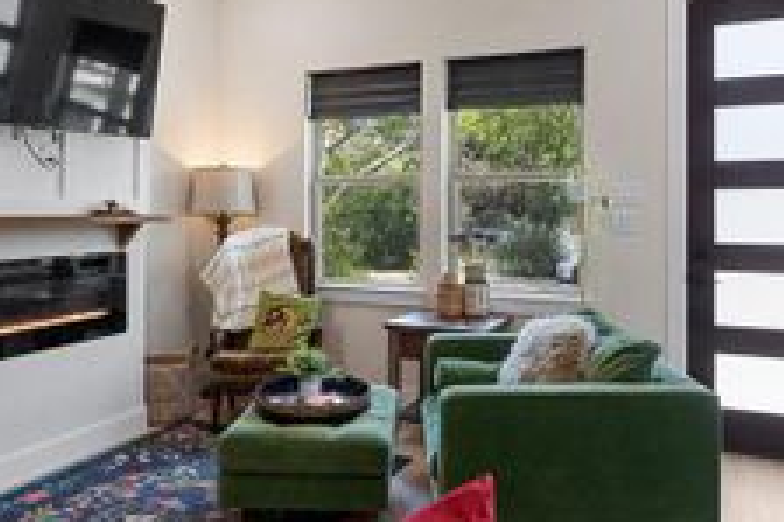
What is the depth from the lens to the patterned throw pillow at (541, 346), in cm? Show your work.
Edges: (509, 350), (593, 350)
Actual span across the line of sight ≈ 31.4 cm
Span in pixels = 593 - 509 = 84 px
Focal length ≈ 690 px
Depth = focal length × actual span / span in pixels = 690 × 31.4 / 84 = 257.9 cm
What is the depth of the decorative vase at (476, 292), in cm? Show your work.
Edges: (476, 258), (477, 317)
Actual span across the line of sight ≈ 32.3 cm
Span in pixels = √((477 - 476)² + (317 - 258)²) = 59 px
Depth = focal length × actual span / span in pixels = 690 × 32.3 / 59 = 377.7 cm
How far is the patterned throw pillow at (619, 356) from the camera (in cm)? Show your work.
Edges: (589, 359), (660, 359)
Actual span across the line of sight ≈ 24.4 cm
Span in pixels = 660 - 589 = 71 px
Depth = focal length × actual span / span in pixels = 690 × 24.4 / 71 = 237.1 cm
